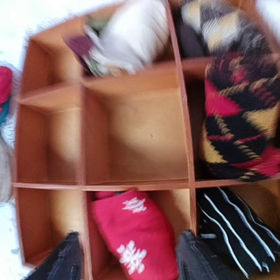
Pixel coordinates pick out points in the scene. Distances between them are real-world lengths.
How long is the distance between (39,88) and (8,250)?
0.242 meters

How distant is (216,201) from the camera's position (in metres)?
0.135

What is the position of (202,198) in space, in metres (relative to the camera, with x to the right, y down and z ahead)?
(0.047, 0.043, 0.140)

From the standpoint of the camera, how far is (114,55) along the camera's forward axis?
0.478ft

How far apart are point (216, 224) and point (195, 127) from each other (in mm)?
80

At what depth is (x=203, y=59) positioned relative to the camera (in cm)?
13.6

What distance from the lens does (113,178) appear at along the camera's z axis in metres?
0.189

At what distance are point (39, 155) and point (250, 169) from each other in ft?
0.673

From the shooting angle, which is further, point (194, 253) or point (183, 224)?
point (183, 224)

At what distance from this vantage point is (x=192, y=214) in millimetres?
125

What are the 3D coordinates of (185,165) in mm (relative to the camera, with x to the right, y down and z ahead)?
(41, 23, 172)

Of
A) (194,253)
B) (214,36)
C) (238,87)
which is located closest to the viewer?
(194,253)

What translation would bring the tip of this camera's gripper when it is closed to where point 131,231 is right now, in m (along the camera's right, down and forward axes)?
(-0.001, 0.016, 0.044)

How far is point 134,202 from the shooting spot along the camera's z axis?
0.139 m

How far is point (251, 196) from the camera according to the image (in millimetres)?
153

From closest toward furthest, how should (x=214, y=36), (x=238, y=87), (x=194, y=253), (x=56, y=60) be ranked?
1. (x=194, y=253)
2. (x=238, y=87)
3. (x=214, y=36)
4. (x=56, y=60)

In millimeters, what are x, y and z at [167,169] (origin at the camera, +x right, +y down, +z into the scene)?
(25, 27, 176)

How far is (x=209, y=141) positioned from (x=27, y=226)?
190 millimetres

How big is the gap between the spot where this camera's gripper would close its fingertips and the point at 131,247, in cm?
5.1

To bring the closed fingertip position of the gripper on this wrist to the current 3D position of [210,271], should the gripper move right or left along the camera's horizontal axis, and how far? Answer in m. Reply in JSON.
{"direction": "right", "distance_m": 0.031}

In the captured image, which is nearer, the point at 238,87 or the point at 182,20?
the point at 238,87

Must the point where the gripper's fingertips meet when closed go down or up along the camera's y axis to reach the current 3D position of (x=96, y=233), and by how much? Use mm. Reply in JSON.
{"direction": "down", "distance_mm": 26}

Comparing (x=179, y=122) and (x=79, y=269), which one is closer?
(x=79, y=269)

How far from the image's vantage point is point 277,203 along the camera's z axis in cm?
14.5

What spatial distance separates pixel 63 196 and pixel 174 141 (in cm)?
13.4

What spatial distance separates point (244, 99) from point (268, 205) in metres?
0.105

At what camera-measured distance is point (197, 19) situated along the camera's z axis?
0.143 meters
